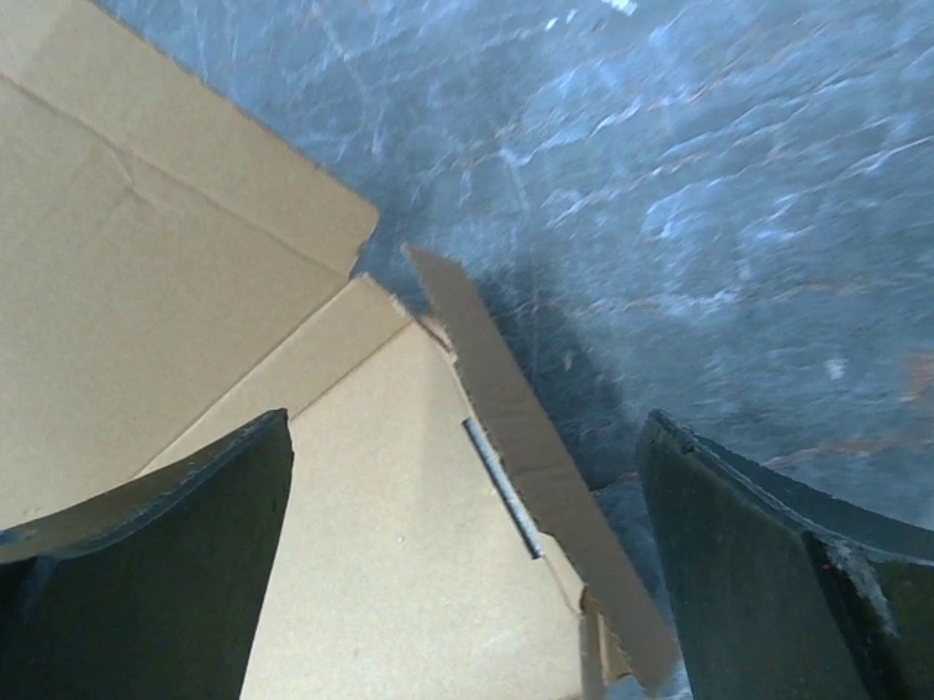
1. Suppose two grippers wait at opposite side edges of the image. Which one, right or left, has the longer reach to the box at (110, 298)?
Right.
2. Which side edge of the image is the box at (110, 298) not close to, left or right?
Right.
